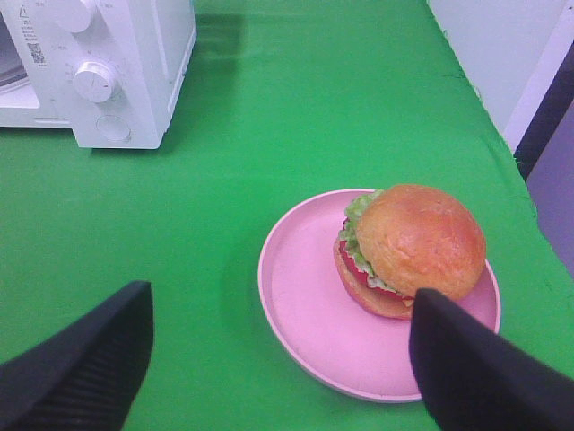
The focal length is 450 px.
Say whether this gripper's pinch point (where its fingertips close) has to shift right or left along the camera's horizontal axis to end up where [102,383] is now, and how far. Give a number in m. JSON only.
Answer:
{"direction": "left", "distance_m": 0.036}

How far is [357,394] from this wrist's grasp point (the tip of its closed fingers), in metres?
0.235

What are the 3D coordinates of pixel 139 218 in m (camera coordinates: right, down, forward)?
(-0.153, 0.021, 0.463)

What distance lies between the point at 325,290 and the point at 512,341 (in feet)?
0.521

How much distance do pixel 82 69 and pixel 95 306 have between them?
0.736ft

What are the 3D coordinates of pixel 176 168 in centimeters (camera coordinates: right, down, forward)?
(-12.8, -3.5, 51.7)

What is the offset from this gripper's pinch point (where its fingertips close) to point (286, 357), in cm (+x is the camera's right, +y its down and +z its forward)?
(-0.1, 9.7, 24.1)

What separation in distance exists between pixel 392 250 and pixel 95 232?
29.4 centimetres

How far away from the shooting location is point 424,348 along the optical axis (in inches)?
4.38

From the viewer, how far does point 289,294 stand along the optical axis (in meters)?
0.392

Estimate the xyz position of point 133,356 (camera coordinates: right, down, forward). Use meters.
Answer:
(-0.035, 0.036, 0.102)

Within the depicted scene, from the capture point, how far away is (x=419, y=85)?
64.5 centimetres

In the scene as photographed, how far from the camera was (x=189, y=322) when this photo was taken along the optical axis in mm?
382

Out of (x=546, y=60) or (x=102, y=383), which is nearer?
(x=102, y=383)

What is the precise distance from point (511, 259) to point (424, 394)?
1.210 feet

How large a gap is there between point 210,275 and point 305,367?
5.05 inches

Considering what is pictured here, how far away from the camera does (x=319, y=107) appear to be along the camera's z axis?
607 mm

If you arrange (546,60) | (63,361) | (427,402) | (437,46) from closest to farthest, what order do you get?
1. (63,361)
2. (427,402)
3. (546,60)
4. (437,46)

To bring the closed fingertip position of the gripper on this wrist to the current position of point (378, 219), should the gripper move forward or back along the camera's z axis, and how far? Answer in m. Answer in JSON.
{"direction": "forward", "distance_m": 0.228}

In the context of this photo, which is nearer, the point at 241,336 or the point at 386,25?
the point at 241,336

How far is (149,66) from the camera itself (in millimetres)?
473

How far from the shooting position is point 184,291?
1.322 ft

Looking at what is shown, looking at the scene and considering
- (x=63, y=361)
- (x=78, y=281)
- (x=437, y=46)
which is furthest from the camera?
(x=437, y=46)

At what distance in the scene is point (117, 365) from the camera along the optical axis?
0.307 ft

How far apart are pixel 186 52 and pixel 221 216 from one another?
30.2 centimetres

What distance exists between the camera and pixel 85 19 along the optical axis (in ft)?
1.302

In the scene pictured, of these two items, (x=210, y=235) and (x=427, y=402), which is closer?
(x=427, y=402)
